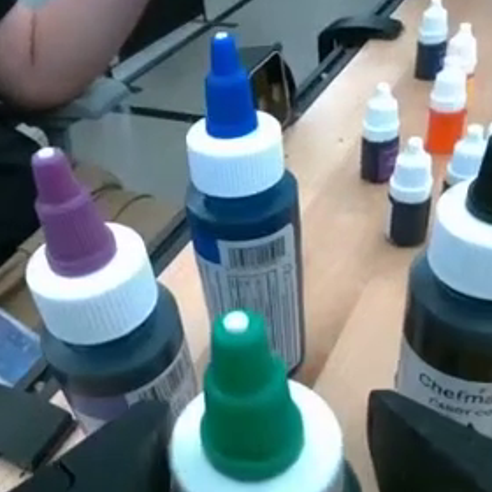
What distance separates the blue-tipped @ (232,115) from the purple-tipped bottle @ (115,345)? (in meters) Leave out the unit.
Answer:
0.07
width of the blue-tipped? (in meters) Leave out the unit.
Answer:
0.01
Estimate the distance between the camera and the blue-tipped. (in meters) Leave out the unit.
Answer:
0.15
